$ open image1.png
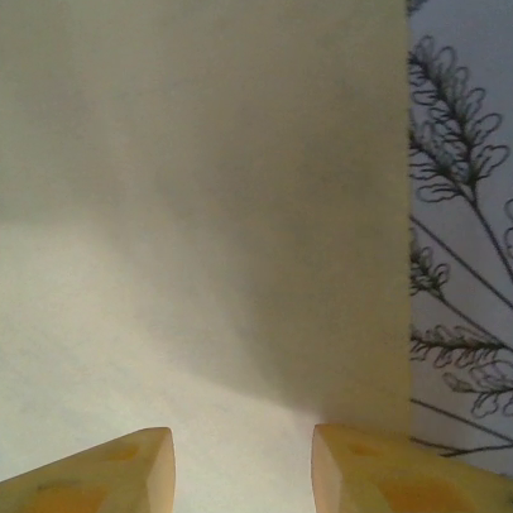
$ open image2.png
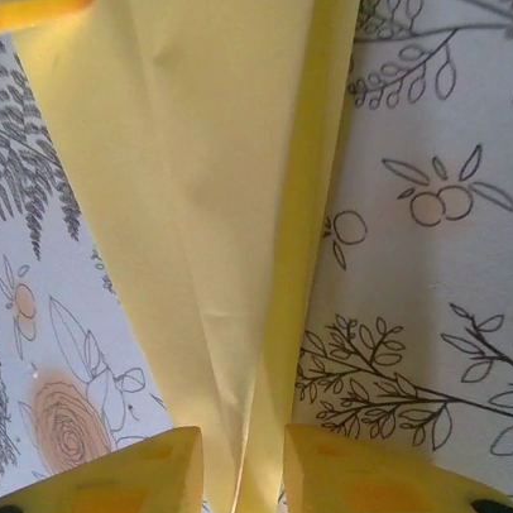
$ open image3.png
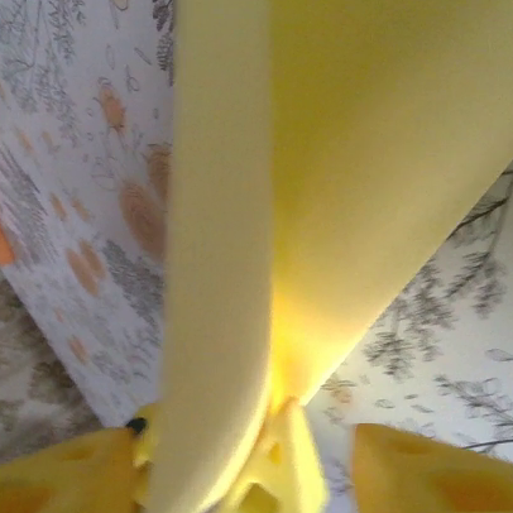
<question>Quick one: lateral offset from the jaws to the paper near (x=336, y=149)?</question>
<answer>right by 19 mm</answer>
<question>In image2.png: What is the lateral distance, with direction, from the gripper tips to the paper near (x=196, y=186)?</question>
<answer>left by 9 mm</answer>
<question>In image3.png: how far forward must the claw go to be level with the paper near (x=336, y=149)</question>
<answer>around 29 mm</answer>
